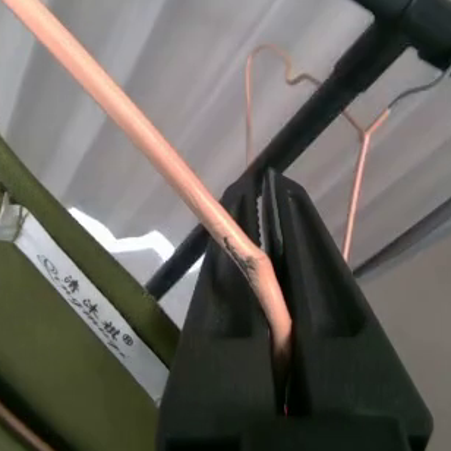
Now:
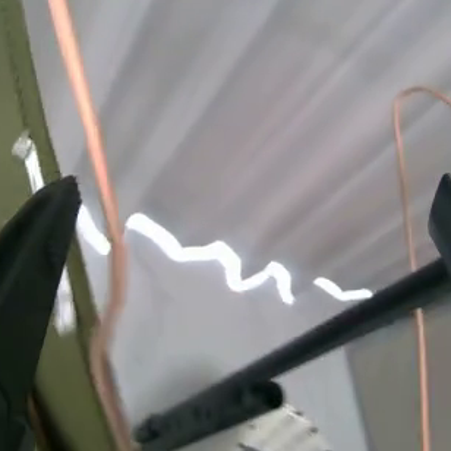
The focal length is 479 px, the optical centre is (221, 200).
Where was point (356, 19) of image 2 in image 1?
[247, 6]
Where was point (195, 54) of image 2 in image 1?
[103, 46]
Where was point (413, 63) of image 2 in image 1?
[305, 45]
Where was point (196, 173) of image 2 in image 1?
[121, 163]
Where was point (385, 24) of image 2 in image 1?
[274, 9]
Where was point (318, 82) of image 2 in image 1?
[222, 67]
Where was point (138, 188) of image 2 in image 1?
[65, 181]
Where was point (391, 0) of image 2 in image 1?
out of view
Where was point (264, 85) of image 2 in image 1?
[172, 72]
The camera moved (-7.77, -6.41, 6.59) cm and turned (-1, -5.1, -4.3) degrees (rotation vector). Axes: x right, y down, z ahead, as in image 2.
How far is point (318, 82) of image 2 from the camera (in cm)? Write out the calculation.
Match in image 1: (222, 67)
Lens distortion: small
With the camera's turn undone = (222, 67) rotated by (1, 5.1, 4.3) degrees = (275, 59)
Parallax in x = 275 − 318 = -43 px
Pixels from centre = 275 − 221 = 54 px
Depth = (focal length × move right − pixels from centre × move ahead) / parallax = (479 × (-7.77) − 54 × 6.59) / (-43) = (-3721.83 − 355.86) / (-43) = -4077.69 / (-43) = 94.8 cm
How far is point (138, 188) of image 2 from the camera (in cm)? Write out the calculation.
Match in image 1: (65, 181)
Lens distortion: small
With the camera's turn undone = (65, 181) rotated by (1, 5.1, 4.3) degrees = (113, 163)
Parallax in x = 113 − 138 = -25 px
Pixels from centre = 113 − 221 = -108 px
Depth = (focal length × move right − pixels from centre × move ahead) / parallax = (479 × (-7.77) − (-108) × 6.59) / (-25) = (-3721.83 − (-711.72)) / (-25) = -3010.11 / (-25) = 120.4 cm
